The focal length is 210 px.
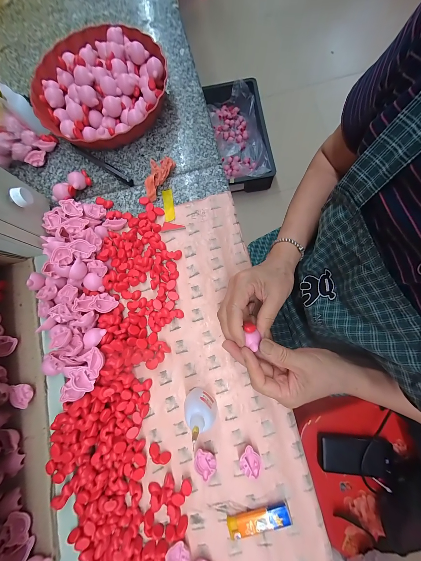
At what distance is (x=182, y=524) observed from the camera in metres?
0.274

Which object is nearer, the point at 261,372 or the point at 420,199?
the point at 420,199

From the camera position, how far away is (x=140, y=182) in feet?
1.296

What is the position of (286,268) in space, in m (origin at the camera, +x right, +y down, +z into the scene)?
(0.102, -0.016, 0.284)

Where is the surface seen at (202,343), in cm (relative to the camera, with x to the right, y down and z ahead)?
(-1.2, 9.5, 32.1)

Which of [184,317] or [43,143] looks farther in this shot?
[43,143]

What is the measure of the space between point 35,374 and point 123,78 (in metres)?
0.515

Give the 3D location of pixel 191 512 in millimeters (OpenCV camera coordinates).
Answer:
(-25, 306, 281)

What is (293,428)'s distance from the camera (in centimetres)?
29.7

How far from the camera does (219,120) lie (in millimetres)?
1268

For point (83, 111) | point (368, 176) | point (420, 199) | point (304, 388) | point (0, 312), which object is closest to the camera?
point (420, 199)

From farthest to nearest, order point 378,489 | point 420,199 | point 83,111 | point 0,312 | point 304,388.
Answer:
point 378,489
point 83,111
point 0,312
point 304,388
point 420,199

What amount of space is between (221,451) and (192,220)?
34.5 centimetres

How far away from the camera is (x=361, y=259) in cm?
21.4

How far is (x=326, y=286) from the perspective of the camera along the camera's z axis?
29.2 centimetres

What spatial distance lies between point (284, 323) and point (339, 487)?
1.426 feet

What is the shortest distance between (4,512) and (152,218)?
0.452 m

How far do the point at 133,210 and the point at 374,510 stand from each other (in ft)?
2.717

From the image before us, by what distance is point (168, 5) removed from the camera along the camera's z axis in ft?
1.565

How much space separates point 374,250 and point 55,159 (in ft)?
1.821

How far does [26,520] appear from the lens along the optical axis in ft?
0.930

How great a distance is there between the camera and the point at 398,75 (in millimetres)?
173

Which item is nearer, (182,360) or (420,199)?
(420,199)
